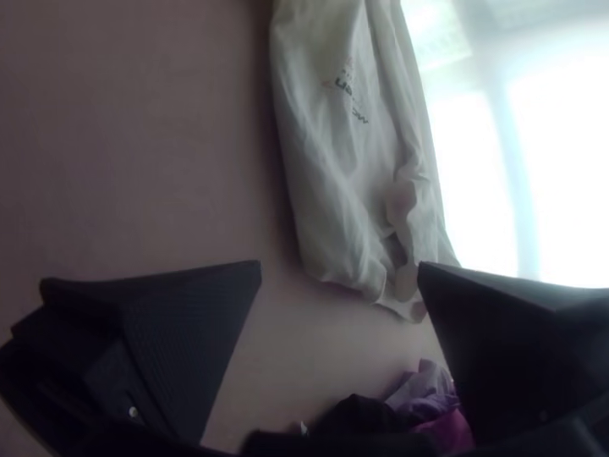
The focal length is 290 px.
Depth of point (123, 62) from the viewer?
Approximately 12.9 cm
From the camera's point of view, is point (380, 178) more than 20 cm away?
Yes
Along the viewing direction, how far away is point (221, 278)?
Approximately 8.4 cm
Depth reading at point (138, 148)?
Approximately 14.0 cm
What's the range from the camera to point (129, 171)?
Approximately 13.7 cm
